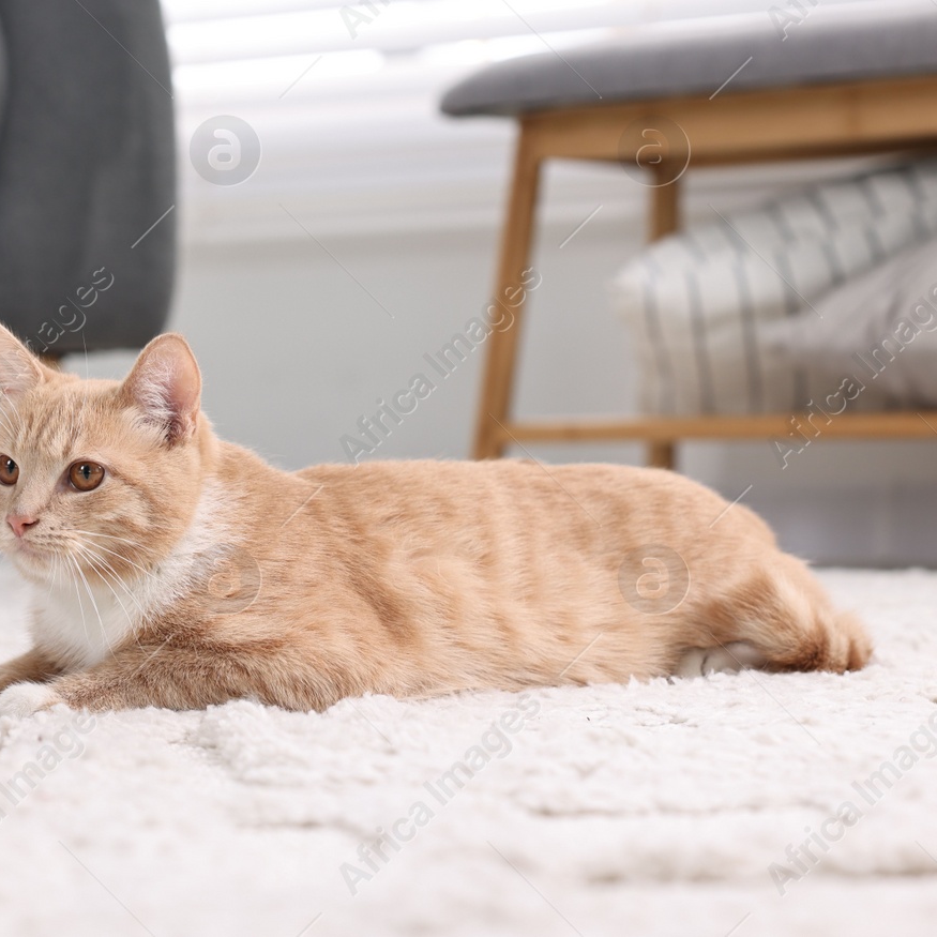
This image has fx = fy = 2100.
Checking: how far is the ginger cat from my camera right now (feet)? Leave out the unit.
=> 3.0
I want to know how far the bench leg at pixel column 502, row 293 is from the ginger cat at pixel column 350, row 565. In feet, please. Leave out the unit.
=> 2.1
